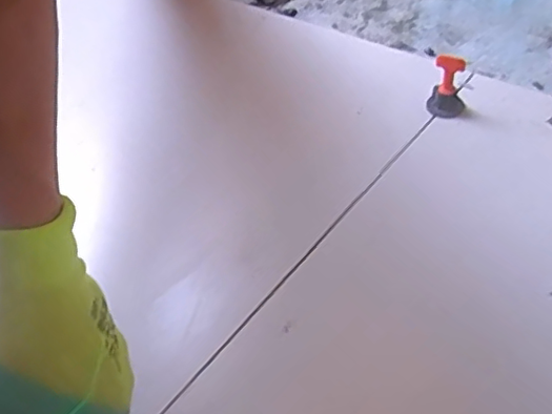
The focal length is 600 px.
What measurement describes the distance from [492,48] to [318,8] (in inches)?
9.19

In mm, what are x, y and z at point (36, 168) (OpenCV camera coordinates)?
(-104, -17, 260)

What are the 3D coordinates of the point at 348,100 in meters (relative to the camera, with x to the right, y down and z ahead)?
(0.071, -0.105, 0.594)

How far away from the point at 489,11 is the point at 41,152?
649 millimetres

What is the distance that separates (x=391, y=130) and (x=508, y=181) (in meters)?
0.12

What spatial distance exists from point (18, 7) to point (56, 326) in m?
0.14

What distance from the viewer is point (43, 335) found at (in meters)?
0.27

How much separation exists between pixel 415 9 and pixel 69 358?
0.66m

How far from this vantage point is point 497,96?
1.874ft

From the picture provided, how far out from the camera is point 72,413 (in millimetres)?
275

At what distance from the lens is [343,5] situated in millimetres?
800

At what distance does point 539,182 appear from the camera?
0.50m

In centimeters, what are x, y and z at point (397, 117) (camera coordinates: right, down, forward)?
(11.5, -8.5, 57.5)

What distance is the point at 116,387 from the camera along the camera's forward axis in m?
0.30

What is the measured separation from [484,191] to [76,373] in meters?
0.36

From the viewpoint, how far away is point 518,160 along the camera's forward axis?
1.689 ft

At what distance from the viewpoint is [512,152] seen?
52.1cm

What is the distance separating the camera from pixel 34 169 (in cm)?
25.9
